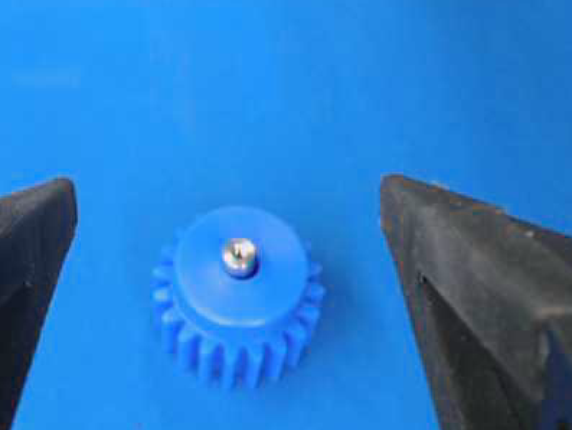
will need to grip the small gear, how wide is it
I need it in centimetres.
Answer:
6.2 centimeters
Quick one: depth of the small gear (centimetres)?
Answer:
33.3 centimeters
